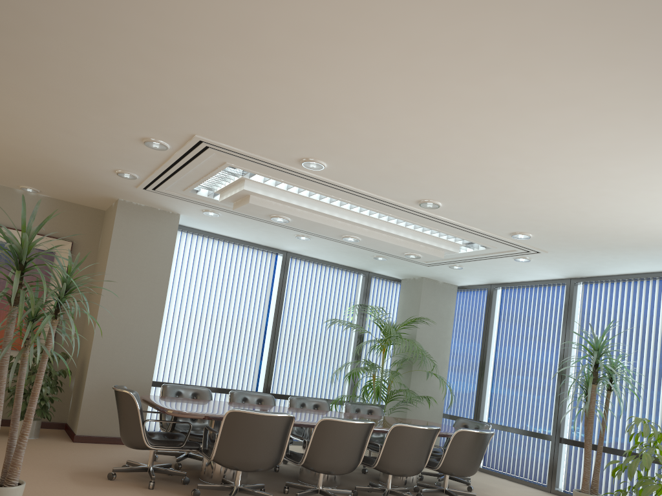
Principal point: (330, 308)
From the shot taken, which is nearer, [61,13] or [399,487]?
[61,13]

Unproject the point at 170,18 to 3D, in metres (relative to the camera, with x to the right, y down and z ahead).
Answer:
(-0.86, -1.56, 3.06)

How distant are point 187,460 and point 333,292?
158 inches

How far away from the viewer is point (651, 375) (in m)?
7.14

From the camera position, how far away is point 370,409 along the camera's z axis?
8.18 metres

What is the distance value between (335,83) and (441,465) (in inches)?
168

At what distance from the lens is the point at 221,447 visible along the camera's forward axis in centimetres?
491

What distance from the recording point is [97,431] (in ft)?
23.0

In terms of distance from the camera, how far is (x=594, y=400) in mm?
6716

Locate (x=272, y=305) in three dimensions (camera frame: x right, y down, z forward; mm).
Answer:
(-932, -44, 9077)

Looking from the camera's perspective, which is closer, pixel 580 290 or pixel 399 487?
pixel 399 487

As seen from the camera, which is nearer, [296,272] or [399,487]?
[399,487]

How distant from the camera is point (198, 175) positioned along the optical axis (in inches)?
227

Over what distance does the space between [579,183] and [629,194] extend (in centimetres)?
45

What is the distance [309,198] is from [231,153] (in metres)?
1.27

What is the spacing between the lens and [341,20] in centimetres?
287

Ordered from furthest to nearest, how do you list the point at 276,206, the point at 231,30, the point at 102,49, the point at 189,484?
the point at 276,206 > the point at 189,484 > the point at 102,49 > the point at 231,30

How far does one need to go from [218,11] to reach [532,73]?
67.2 inches

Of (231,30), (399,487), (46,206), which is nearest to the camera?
(231,30)

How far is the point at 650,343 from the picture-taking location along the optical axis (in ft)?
23.7

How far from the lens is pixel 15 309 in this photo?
3260 mm

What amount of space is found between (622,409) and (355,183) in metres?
4.75

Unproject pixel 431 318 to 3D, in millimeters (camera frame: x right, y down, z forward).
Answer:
(1724, 174, 9778)
